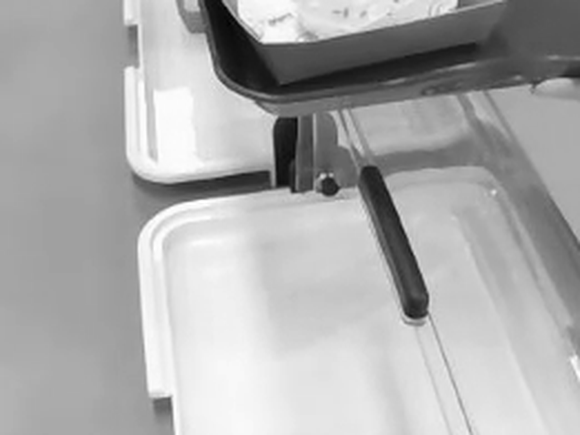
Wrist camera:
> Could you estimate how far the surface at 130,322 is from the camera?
around 59 centimeters
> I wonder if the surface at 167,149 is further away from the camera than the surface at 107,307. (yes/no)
yes
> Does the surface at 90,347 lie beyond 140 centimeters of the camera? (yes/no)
no
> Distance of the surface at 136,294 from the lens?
around 61 centimeters
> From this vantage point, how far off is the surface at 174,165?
around 69 centimeters
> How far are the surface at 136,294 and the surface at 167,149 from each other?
around 16 centimeters
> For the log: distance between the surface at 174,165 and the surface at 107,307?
around 15 centimeters
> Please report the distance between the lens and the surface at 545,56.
around 41 centimeters
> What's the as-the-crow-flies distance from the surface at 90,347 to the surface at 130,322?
around 4 centimeters
